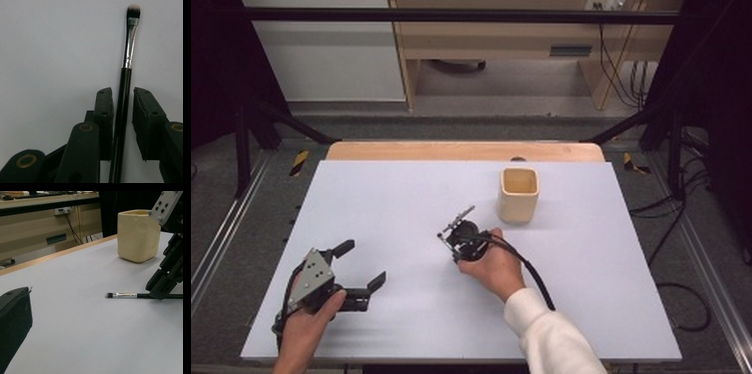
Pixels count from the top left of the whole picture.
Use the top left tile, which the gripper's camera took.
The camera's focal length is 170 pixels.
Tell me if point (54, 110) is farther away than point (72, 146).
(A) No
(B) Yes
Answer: B
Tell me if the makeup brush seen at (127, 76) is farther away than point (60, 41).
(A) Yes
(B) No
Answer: B
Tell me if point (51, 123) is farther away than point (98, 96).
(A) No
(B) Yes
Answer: B
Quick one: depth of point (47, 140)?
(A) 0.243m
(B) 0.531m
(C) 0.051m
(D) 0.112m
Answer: D
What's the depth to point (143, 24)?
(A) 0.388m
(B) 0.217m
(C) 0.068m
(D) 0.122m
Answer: D
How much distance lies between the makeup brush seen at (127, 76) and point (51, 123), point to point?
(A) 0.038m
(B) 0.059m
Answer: B
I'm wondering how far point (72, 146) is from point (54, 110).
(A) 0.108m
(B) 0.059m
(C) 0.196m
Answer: B
